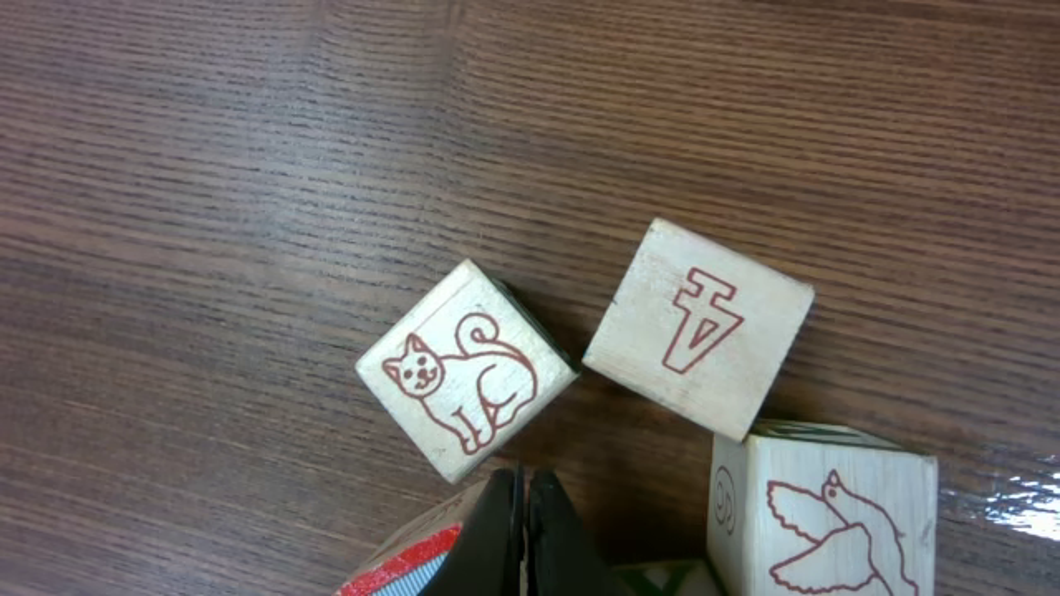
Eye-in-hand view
- object width the letter cube at (699, 328): 30mm
- range to the letter cube at (699, 328): 92mm
- the cat cube at (467, 379) depth value: 97mm
